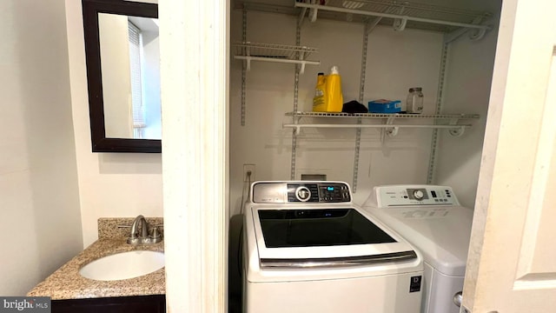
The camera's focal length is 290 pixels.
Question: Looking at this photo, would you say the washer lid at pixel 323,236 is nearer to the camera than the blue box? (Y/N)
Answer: Y.

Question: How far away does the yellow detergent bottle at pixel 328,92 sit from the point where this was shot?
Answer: ~1.53 m.

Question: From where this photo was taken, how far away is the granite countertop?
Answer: ~1.09 m.

